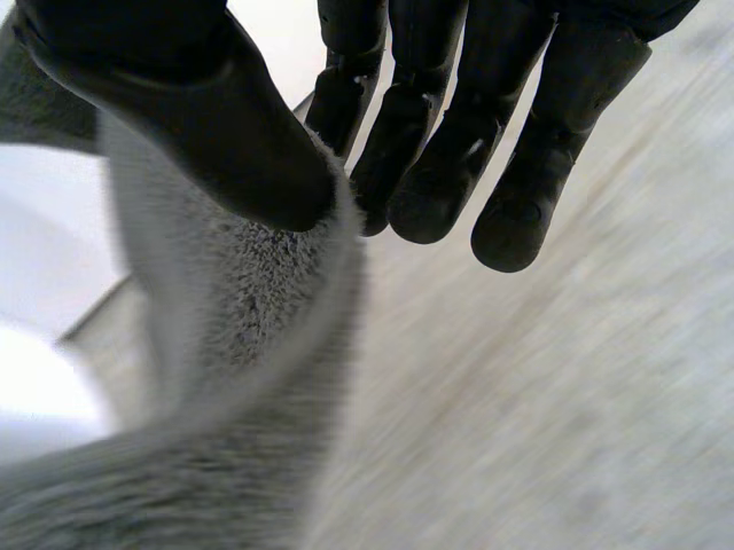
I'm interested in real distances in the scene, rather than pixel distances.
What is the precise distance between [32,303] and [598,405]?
855 millimetres

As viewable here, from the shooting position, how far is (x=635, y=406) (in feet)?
1.651

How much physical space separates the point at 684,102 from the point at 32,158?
943 millimetres

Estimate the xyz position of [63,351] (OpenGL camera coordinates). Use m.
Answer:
(-0.540, -0.144, -0.808)

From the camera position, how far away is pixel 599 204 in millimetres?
625

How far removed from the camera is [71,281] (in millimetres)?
769

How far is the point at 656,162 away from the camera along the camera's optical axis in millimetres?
626

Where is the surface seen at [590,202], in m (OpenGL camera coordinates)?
(0.319, 0.097, -0.631)

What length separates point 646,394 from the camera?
50.5cm

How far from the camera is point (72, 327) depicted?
0.818 m

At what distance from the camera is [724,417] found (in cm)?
47.4

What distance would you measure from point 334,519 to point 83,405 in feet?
1.483

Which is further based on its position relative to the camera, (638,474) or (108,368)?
(108,368)

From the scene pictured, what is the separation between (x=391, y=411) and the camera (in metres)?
0.586

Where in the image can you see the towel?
(229,344)

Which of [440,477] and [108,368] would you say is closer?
[440,477]

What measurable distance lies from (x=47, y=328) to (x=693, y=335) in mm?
971
